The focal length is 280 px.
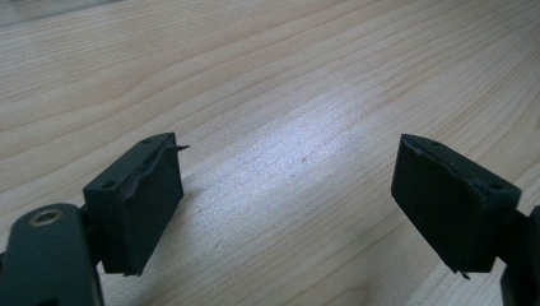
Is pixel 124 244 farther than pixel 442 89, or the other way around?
pixel 442 89

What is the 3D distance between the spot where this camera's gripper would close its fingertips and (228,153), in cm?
3.0

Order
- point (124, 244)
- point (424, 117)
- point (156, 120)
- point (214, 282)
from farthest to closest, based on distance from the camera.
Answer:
point (424, 117), point (156, 120), point (214, 282), point (124, 244)

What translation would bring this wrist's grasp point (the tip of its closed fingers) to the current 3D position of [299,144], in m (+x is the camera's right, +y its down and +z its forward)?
(0.004, -0.006, 0.018)

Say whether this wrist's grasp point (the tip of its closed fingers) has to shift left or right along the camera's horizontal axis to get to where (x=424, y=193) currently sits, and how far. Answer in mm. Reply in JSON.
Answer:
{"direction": "right", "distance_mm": 37}

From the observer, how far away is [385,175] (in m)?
0.129

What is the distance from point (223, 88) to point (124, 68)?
4.9 centimetres

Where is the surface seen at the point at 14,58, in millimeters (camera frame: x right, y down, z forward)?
(-119, -44, 128)

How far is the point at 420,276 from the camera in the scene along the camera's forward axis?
0.362 ft

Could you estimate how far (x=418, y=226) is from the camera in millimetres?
88

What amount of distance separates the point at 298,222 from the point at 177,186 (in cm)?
5.0

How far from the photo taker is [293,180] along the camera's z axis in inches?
4.78

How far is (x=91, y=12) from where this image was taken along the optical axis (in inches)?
5.81

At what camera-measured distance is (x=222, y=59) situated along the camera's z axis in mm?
146

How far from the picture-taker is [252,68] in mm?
146

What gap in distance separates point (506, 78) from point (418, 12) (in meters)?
0.070

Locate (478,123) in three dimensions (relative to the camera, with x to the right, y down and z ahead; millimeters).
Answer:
(115, -17, 152)

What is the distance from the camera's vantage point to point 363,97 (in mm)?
148

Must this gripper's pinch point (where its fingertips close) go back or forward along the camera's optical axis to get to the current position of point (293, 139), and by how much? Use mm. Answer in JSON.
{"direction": "forward", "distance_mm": 19}

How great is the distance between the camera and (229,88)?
138mm

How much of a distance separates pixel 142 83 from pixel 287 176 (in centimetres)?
8.2

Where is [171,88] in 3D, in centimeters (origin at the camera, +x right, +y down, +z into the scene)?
(-4.8, -3.1, 13.3)

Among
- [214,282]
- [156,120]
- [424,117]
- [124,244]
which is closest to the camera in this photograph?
[124,244]

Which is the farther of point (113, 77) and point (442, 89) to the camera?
point (442, 89)

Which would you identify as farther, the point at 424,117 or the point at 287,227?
the point at 424,117

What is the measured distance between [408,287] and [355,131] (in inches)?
2.79

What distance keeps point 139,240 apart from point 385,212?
97 millimetres
